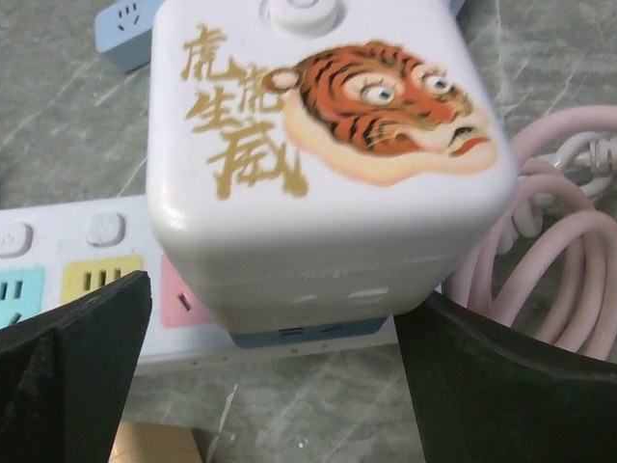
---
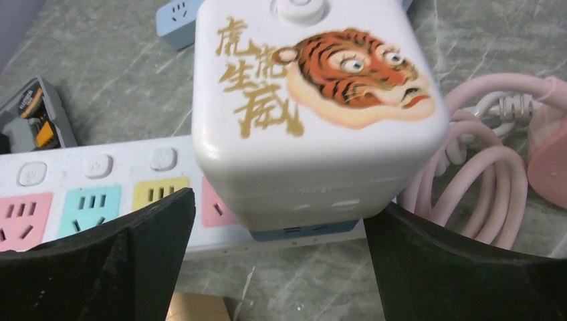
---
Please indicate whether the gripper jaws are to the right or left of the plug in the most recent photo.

right

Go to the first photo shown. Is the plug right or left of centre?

left

